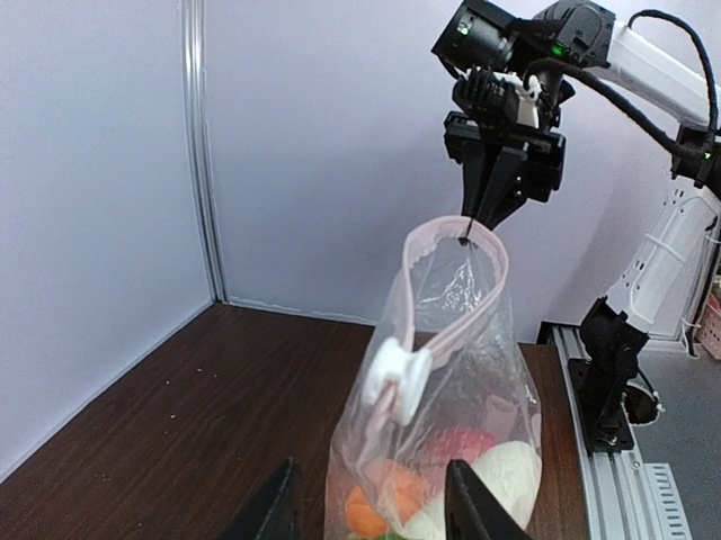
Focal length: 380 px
How much deeper does the point at (108, 309) sit in the image than the point at (68, 80)? Give it in m. No need to be exact. Tell me briefly.
=> Around 0.14 m deeper.
How much deeper does the point at (418, 66) sit in the image than the point at (608, 77)? Give it in m. No need to be exact. Tell me briefly.
=> Around 0.28 m deeper.
How much deeper does the point at (343, 55) sit in the image than the point at (548, 82)? Give it in m. No need to be exact. Tell me briefly.
=> Around 0.32 m deeper.
